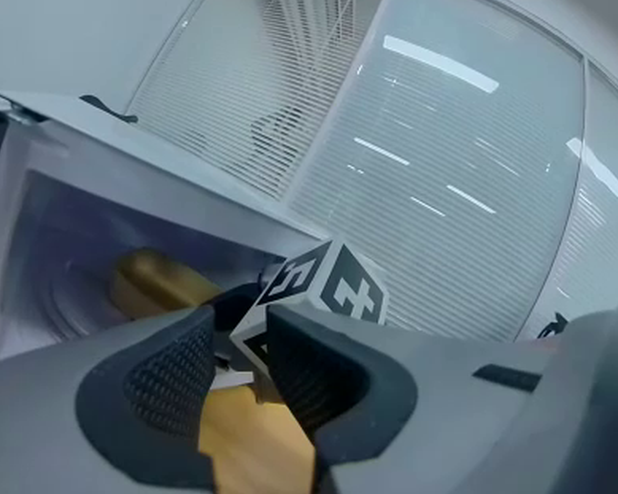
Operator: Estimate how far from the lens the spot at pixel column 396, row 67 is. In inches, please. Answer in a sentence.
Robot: The depth is 32.2 in.
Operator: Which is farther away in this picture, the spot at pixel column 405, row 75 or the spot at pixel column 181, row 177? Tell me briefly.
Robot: The spot at pixel column 405, row 75, I'd say.
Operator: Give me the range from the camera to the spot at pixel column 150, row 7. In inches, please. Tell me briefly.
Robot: Around 27.6 in.
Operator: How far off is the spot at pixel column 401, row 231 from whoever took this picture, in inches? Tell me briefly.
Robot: About 35.0 in.
